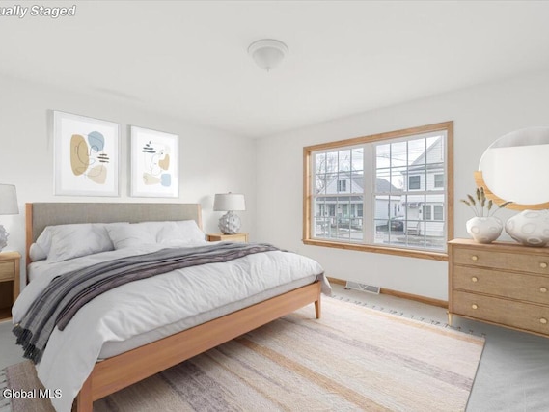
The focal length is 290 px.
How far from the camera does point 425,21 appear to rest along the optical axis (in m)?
2.01

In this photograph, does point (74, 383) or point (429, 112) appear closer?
point (74, 383)

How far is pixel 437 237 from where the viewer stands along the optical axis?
346cm

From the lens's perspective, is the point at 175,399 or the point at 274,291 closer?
the point at 175,399

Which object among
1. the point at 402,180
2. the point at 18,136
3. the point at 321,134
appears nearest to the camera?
the point at 18,136

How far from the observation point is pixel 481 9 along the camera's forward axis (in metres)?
1.88

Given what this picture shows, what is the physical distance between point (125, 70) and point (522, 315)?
13.4 feet

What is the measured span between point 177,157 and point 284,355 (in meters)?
3.14

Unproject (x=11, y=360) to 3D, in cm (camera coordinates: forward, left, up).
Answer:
(210, 193, -113)

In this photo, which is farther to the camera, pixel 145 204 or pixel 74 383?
pixel 145 204

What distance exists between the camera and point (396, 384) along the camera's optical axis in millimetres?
1861

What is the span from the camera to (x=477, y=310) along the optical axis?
260 centimetres

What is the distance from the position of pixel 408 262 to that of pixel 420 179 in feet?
3.42

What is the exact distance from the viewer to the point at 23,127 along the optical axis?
2.94 meters

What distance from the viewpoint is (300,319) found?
113 inches

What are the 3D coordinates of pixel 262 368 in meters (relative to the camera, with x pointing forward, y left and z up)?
(2.03, 0.08, -1.14)

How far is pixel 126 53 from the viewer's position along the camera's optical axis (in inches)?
95.2

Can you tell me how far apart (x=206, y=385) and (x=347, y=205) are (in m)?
3.10

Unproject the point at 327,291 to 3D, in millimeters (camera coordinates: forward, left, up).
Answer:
(3001, -551, -892)

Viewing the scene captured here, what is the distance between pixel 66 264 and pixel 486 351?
3363 millimetres

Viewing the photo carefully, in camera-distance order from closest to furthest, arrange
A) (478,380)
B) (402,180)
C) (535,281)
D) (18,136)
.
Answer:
(478,380), (535,281), (18,136), (402,180)

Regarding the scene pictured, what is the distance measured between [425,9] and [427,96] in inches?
66.9

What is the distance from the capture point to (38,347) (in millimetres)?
1594
